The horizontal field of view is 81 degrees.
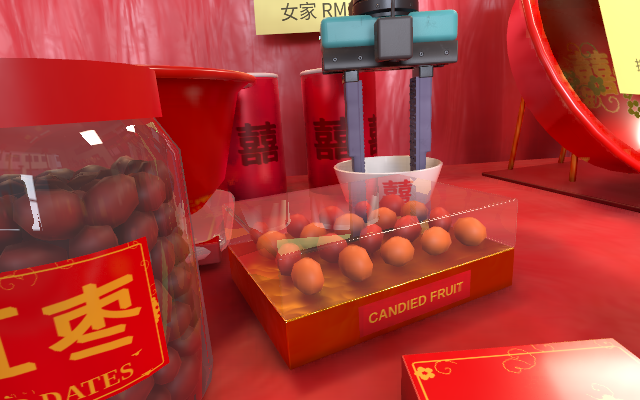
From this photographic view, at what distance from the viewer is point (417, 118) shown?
0.381 m

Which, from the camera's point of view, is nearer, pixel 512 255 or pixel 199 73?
pixel 512 255

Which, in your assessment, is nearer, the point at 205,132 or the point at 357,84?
the point at 205,132

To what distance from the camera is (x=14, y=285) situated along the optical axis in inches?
4.16

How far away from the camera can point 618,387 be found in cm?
12.8

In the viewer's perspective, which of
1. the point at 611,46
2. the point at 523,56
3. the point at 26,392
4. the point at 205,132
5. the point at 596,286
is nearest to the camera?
the point at 26,392

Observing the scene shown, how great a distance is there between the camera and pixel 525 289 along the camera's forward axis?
0.243m

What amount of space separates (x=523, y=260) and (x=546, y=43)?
0.735 ft

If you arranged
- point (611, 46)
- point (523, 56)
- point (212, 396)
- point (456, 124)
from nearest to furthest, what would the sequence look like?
point (212, 396), point (611, 46), point (523, 56), point (456, 124)

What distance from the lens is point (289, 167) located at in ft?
2.526

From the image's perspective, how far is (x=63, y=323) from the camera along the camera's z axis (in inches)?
4.44

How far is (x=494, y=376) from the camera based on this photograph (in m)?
0.137

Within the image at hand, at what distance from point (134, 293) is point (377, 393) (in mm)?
110

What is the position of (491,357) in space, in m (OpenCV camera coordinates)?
(0.067, 0.062, 0.147)

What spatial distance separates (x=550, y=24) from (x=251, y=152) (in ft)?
1.440

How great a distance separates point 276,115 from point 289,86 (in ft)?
0.727

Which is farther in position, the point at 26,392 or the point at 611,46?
the point at 611,46

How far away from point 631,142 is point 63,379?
62.9 centimetres

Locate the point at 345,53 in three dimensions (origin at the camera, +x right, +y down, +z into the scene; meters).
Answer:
(0.024, -0.139, 0.354)

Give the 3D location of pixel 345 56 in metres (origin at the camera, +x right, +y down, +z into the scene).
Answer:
(0.024, -0.136, 0.354)

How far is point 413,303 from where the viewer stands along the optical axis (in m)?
0.210

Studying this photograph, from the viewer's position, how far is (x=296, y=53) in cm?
71.1

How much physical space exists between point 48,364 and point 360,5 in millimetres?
352
